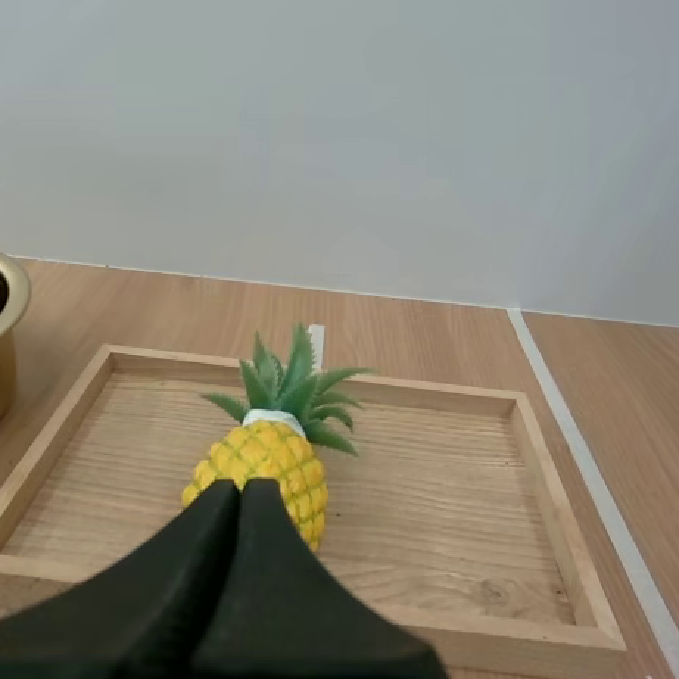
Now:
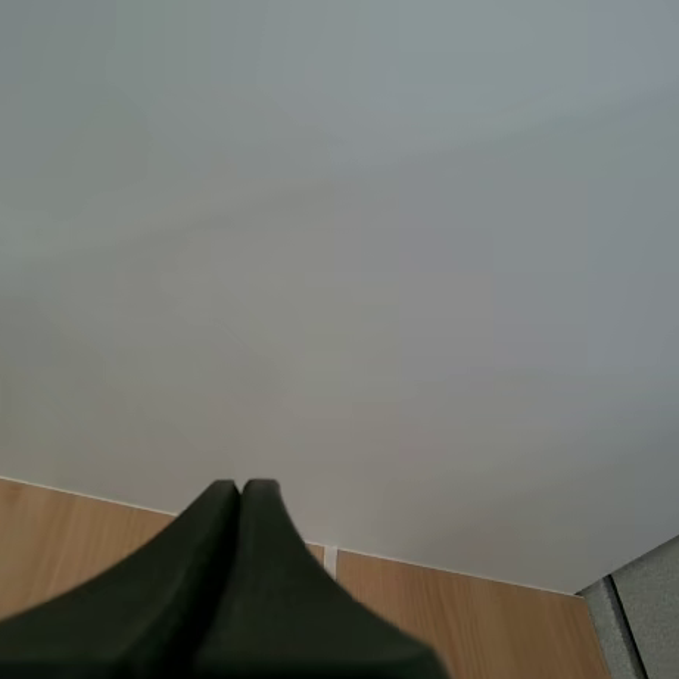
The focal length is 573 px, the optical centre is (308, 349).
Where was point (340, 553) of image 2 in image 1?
[526, 314]
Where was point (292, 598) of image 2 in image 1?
on the gripper
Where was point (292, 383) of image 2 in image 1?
[453, 26]
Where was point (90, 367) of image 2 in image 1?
[258, 63]
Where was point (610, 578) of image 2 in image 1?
out of view
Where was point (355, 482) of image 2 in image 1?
[532, 180]
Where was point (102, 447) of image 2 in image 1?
[271, 193]
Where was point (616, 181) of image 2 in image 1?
out of view
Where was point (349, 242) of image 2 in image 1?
out of view
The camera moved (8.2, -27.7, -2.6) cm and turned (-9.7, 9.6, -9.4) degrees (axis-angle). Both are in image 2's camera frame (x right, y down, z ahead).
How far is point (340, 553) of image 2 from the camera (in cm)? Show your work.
Same point in image 1: (526, 314)
Lens distortion: small
With the camera's turn undone = (526, 314) rotated by (9.7, -9.6, 9.4) degrees = (436, 247)
Parallax in y = 247 - 553 = -306 px
Pixels from centre = 247 - 349 = -102 px
Depth = (focal length · move down - pixels from centre · move ahead) / parallax = (573 · (-27.7) - (-102) · (-2.6)) / (-306) = (-15872.1 - 265.2) / (-306) = -16137.3 / (-306) = 52.7 cm
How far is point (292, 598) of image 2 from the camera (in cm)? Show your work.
Same point in image 1: it moves with the camera, so can't triangulate
Depth by eye ≈ 6.7 cm
